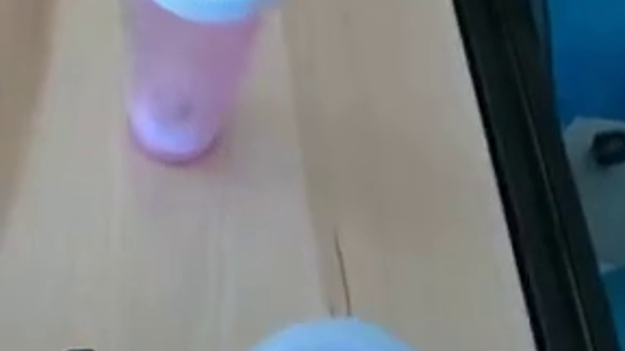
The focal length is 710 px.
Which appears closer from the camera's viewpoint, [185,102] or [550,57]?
[185,102]

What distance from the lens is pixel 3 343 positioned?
0.14m

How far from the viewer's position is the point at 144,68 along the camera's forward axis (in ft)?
0.44

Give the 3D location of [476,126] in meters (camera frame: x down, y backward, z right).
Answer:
(-0.012, -0.195, 0.043)

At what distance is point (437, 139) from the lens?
0.621ft

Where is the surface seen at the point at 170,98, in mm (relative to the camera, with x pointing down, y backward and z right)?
(-15, -140, -28)

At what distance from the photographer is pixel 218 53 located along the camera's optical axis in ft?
0.41

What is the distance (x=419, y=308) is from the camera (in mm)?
166

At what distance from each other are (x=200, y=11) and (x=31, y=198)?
65mm

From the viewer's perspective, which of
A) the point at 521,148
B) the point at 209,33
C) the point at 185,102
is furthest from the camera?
the point at 521,148

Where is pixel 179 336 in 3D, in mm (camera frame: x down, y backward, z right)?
(35, -147, -29)

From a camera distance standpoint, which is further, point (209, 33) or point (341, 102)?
point (341, 102)

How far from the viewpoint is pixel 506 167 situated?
189 millimetres

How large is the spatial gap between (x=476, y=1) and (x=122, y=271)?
0.13 metres

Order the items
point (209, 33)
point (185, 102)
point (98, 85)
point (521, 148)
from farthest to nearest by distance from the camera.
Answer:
1. point (521, 148)
2. point (98, 85)
3. point (185, 102)
4. point (209, 33)

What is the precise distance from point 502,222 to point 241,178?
0.07 meters

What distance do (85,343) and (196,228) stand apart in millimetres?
36

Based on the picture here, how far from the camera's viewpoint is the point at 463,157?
0.620 ft

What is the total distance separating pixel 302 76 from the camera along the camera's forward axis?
186mm

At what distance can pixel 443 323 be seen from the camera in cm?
16.6

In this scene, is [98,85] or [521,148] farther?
[521,148]

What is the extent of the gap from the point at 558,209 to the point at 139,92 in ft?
0.36
